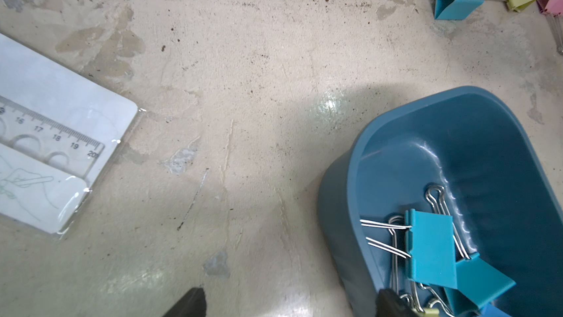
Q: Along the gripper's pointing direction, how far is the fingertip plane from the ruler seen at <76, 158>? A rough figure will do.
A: 5 centimetres
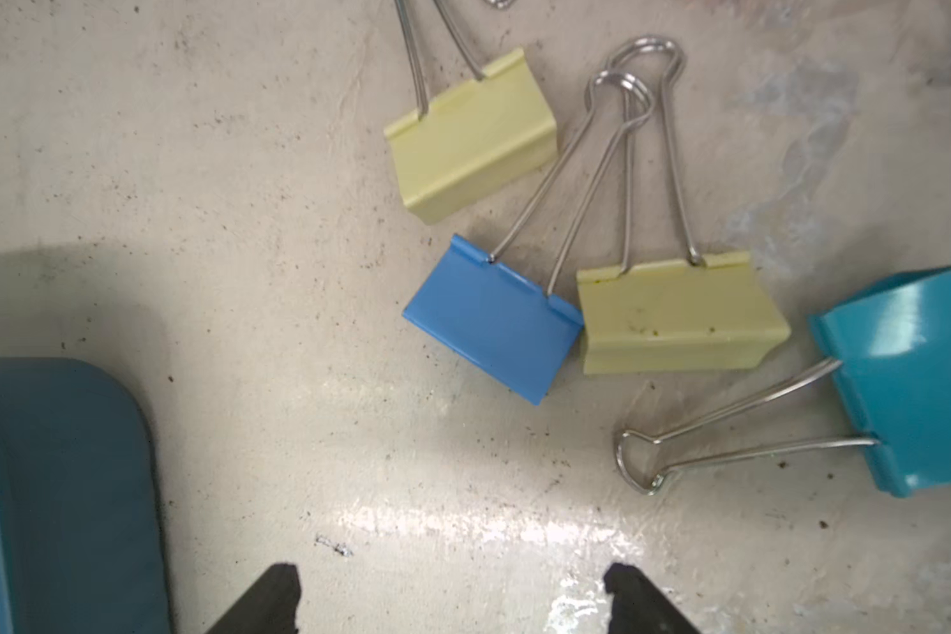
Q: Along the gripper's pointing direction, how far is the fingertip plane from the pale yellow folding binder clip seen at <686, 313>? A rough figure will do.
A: 5 centimetres
